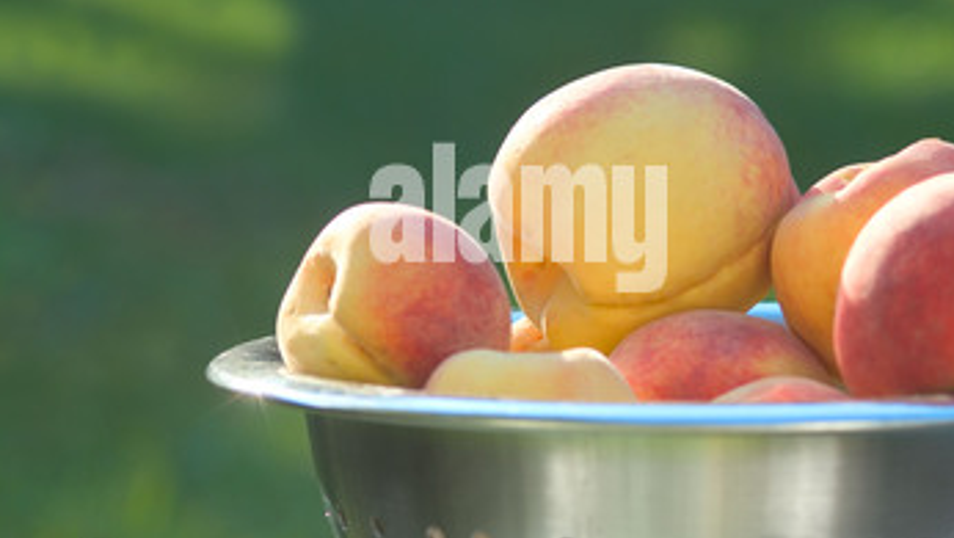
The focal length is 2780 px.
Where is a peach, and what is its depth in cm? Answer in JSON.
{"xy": [638, 202], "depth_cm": 66.1}
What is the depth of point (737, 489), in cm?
56.2
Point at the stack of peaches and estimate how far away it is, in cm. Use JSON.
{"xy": [732, 246], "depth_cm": 67.2}
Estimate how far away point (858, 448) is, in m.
0.564
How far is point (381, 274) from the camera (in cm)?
64.2
